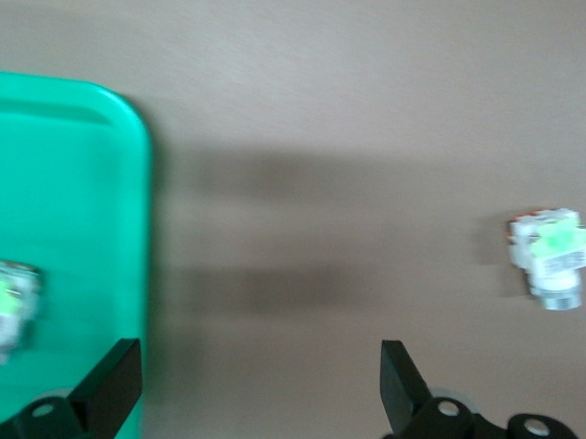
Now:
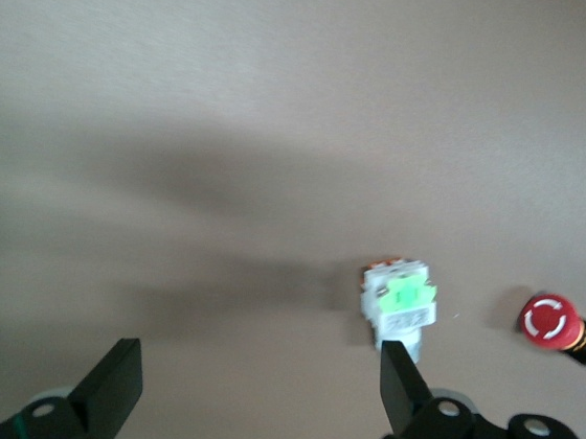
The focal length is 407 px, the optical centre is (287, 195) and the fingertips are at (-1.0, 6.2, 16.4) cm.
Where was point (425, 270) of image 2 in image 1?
[575, 214]
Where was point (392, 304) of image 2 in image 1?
[546, 249]
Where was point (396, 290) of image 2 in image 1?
[548, 235]
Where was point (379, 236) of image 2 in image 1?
[518, 191]
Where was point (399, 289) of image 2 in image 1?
[550, 234]
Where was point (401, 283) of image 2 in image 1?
[552, 228]
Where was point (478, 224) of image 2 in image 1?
out of view
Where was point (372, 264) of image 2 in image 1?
[516, 217]
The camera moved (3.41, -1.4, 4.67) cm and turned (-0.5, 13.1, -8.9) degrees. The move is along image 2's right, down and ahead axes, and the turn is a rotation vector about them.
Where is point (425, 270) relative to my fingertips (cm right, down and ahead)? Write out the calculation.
Same point in image 1: (575, 214)
Lens distortion: small
Without the rotation = (575, 214) rotated by (0.5, -13.1, 8.9) degrees = (448, 241)
Disparity in y = 241 - 270 = -29 px
Pixels from centre = 241 - 195 = 46 px
Depth = (focal length × move down - pixels from centre × move ahead) / disparity = (407 × (-1.4) - 46 × 4.67) / (-29) = (-569.8 - 214.82) / (-29) = -784.62 / (-29) = 27.1 cm
Right of the camera = (x - centre x) × depth / focal length = (425 - 287) × 27.1 / 407 = 9.2 cm
Down from the camera = (y - centre y) × depth / focal length = (270 - 195) × 27.1 / 407 = 5.0 cm
From the fingertips = (right, down, depth) - fingertips = (9.2, 5.0, 27.1) - (-1.0, 6.2, 16.4) = (10.2, -1.2, 10.7) cm
Would closing now pinch that exact spot? no
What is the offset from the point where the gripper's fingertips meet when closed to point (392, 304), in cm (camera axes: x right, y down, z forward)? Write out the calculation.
Same point in image 1: (546, 249)
Lens distortion: small
Without the rotation = (546, 249) rotated by (0.5, -13.1, 8.9) degrees = (421, 269)
Disparity in y = 269 - 304 = -35 px
Pixels from centre = 269 - 195 = 74 px
Depth = (focal length × move down - pixels from centre × move ahead) / disparity = (407 × (-1.4) - 74 × 4.67) / (-35) = (-569.8 - 345.58) / (-35) = -915.38 / (-35) = 26.2 cm
Right of the camera = (x - centre x) × depth / focal length = (392 - 287) × 26.2 / 407 = 6.8 cm
Down from the camera = (y - centre y) × depth / focal length = (304 - 195) × 26.2 / 407 = 7.0 cm
From the fingertips = (right, down, depth) - fingertips = (6.8, 7.0, 26.2) - (-1.0, 6.2, 16.4) = (7.8, 0.8, 9.8) cm
Would closing now pinch that exact spot? no
